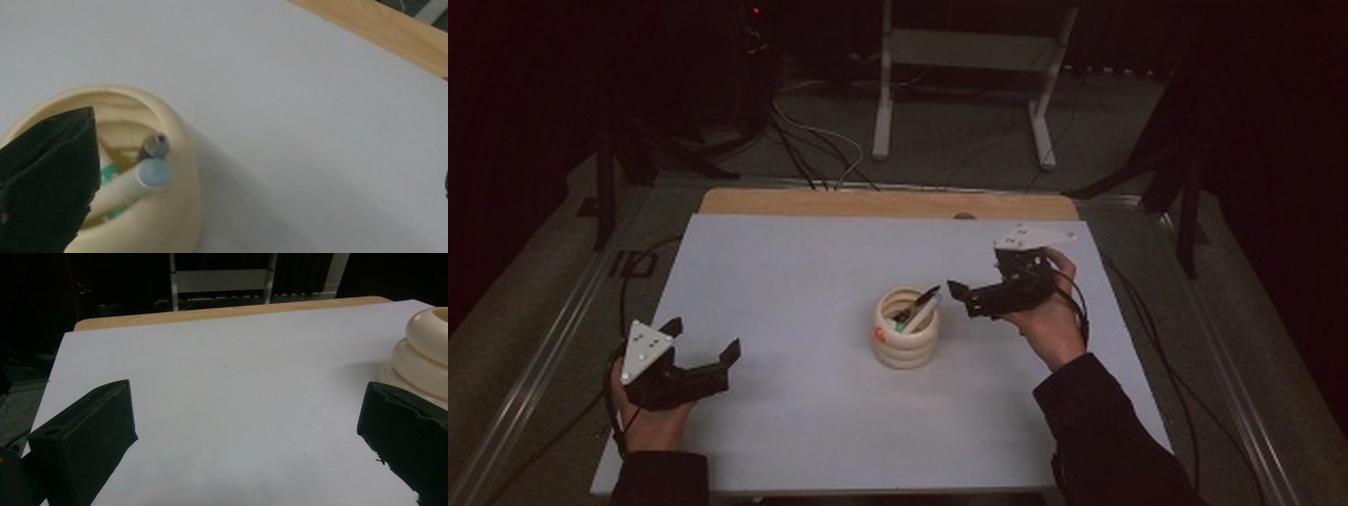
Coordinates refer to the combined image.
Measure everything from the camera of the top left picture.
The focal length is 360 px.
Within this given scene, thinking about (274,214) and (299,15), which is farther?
(299,15)

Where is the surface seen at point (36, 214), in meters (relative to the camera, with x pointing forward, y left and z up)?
(0.065, 0.033, -0.015)

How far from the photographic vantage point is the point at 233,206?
10.30 inches

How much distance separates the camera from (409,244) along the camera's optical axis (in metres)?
0.244

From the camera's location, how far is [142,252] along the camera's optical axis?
166 mm

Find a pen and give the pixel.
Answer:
[132, 181]

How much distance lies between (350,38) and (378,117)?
0.100m

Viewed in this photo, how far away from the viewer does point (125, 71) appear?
13.25 inches

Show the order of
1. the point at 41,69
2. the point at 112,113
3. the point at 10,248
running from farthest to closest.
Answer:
the point at 41,69, the point at 112,113, the point at 10,248

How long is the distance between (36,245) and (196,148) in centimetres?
22.3

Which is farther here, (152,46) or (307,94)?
(152,46)

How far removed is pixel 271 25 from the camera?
372 millimetres

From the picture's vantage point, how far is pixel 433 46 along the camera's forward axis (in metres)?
0.379

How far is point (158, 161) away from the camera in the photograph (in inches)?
5.67

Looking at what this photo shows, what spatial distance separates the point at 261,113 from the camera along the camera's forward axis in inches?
12.06

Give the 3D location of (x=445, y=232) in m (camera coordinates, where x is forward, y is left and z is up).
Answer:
(0.247, -0.154, -0.074)

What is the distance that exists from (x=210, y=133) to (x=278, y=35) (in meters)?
0.137

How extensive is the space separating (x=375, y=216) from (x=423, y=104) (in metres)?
0.122
